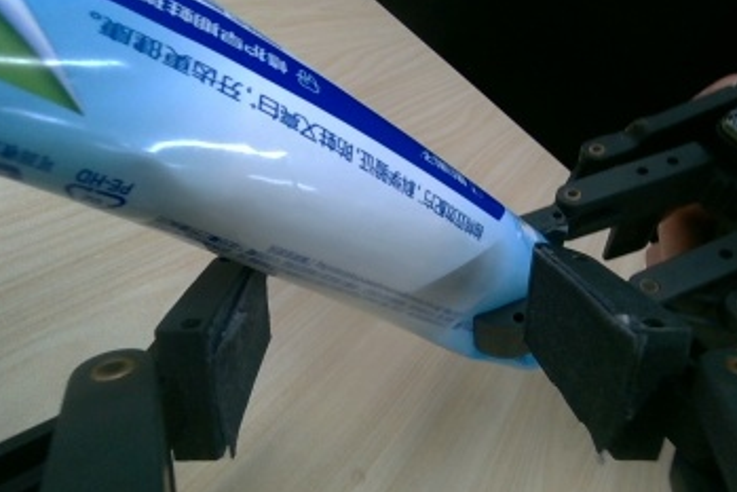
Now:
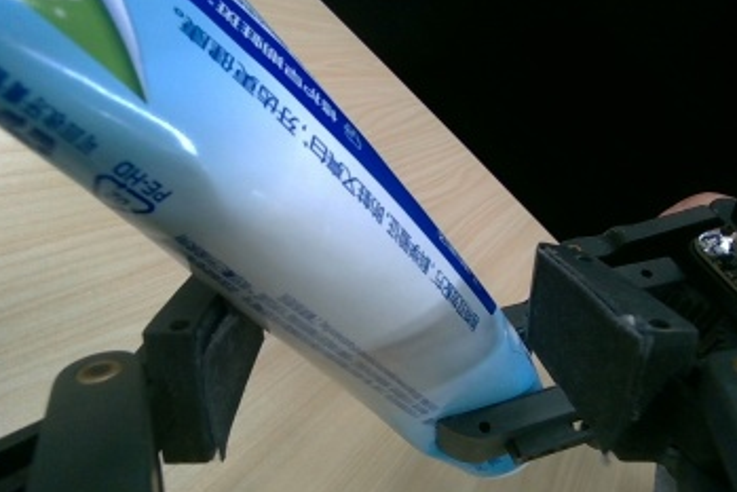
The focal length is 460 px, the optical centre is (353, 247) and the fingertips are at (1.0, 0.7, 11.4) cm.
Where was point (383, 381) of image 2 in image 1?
[398, 301]
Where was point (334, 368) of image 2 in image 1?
[350, 299]
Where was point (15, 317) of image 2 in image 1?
[29, 284]
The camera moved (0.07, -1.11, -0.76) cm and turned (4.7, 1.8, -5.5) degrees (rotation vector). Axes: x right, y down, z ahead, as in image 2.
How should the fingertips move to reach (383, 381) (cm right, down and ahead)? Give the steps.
Same point in image 1: (398, 301)
Lens distortion: small
Corrected for the turn = (398, 301) rotated by (-4.7, -1.8, 5.5) degrees = (377, 343)
Shift in y = 343 - 381 = -38 px
Pixels from centre = 343 - 247 = 96 px
Depth = (focal length * move down - pixels from centre * move ahead) / shift = (460 * (-1.11) - 96 * (-0.76)) / (-38) = (-510.6 - (-72.96)) / (-38) = -437.64 / (-38) = 11.5 cm
Right of the camera = (x - centre x) * depth / focal length = (383 - 353) * 11.5 / 460 = 0.8 cm
Down from the camera = (y - centre y) * depth / focal length = (381 - 247) * 11.5 / 460 = 3.4 cm
From the fingertips = (right, down, depth) - fingertips = (0.8, 3.4, 11.5) - (1.0, 0.7, 11.4) = (-0.2, 2.7, 0.1) cm
Would closing now pinch that exact spot? no
